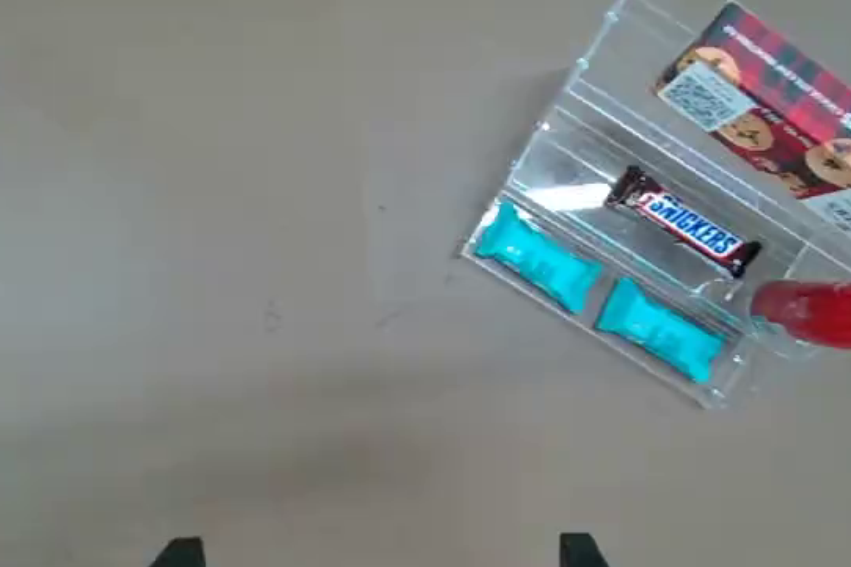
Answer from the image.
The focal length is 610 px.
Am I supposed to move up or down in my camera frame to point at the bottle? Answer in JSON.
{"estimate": "up"}
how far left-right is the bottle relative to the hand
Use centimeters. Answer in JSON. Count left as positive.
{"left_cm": -31.0}
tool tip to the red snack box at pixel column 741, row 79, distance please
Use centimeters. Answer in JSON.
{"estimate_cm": 38.2}
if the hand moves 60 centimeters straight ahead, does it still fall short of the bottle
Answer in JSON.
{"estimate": false}
